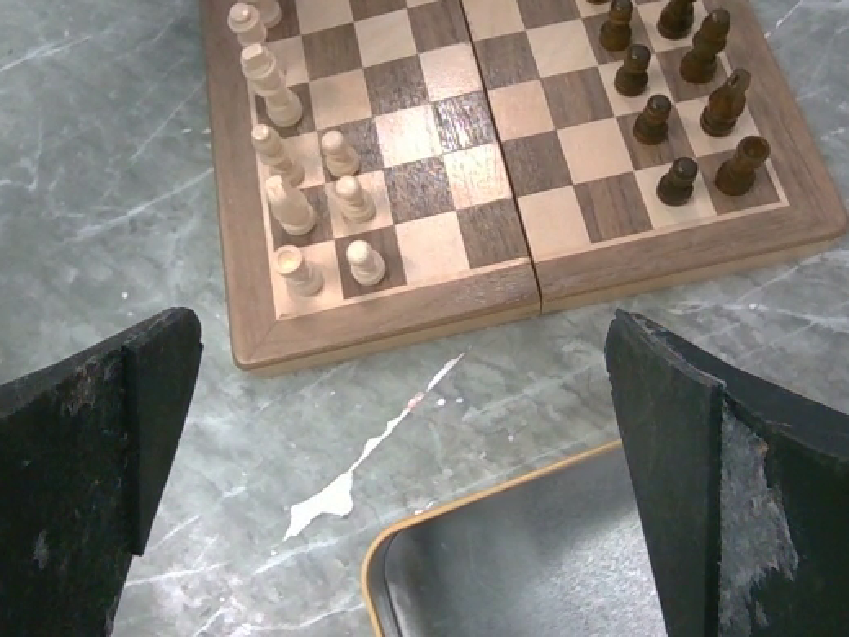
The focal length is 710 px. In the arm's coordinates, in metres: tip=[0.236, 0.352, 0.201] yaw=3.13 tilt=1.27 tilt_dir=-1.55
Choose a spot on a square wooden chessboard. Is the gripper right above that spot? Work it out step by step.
Square wooden chessboard: at (446, 61)
Spot straight below the gripper: (459, 442)
Gap right in the image ≈ -0.003 m
Gap up in the image ≈ 0.188 m
Image right, in the arm's axes = (cos(yaw), sin(yaw)) = (cos(3.13), sin(3.13)) = (-1.000, 0.012)
Image up, in the arm's axes = (-sin(yaw), cos(yaw)) = (-0.012, -1.000)
Move = gap right · image right + gap up · image up = -0.003 · (-1.000, 0.012) + 0.188 · (-0.012, -1.000) = (0.001, -0.188) m
Target = tip + move = (0.236, 0.352) + (0.001, -0.188) = (0.237, 0.164) m
Length of the move = √(0.001² + (-0.188)²) = 0.188 m
Lined up (within 0.02 m)? 0.188 ≥ 0.02, so no
